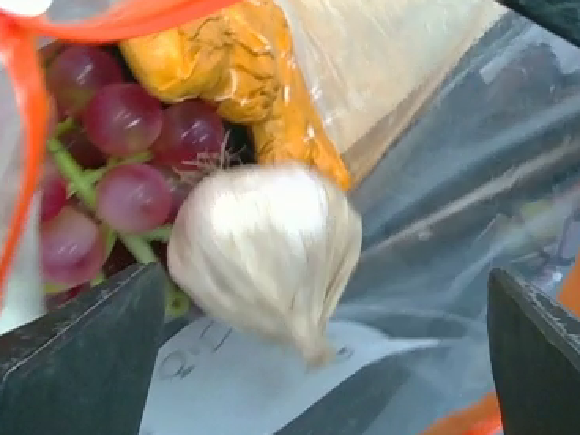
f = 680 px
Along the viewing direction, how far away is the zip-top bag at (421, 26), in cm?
Around 40.6 cm

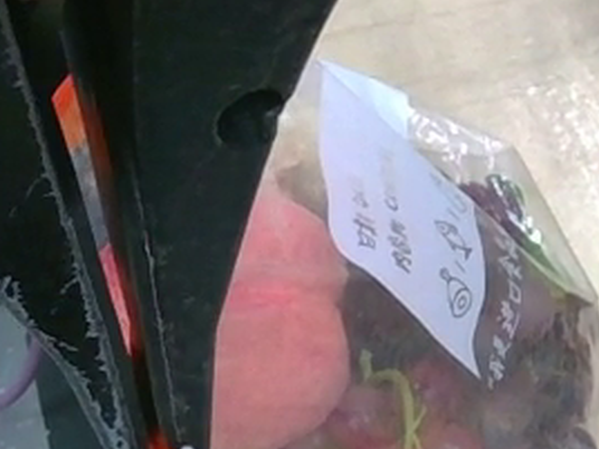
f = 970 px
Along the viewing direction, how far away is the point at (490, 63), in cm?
Around 43.0 cm

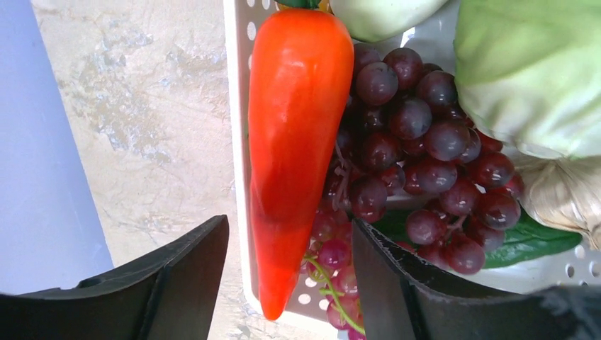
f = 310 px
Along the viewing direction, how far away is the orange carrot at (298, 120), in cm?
Around 12.1 cm

